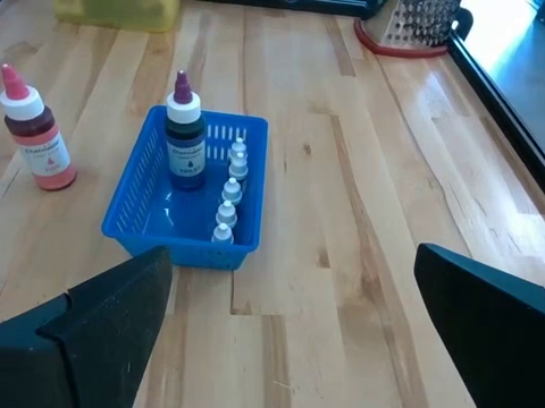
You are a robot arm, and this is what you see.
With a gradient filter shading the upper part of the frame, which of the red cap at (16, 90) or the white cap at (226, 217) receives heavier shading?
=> the red cap
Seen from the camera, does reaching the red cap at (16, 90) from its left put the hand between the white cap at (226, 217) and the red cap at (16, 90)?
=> no
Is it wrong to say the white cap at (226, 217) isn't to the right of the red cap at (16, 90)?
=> yes
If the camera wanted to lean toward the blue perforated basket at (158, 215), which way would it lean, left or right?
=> left
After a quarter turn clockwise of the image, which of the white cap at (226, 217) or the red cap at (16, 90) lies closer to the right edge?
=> the red cap
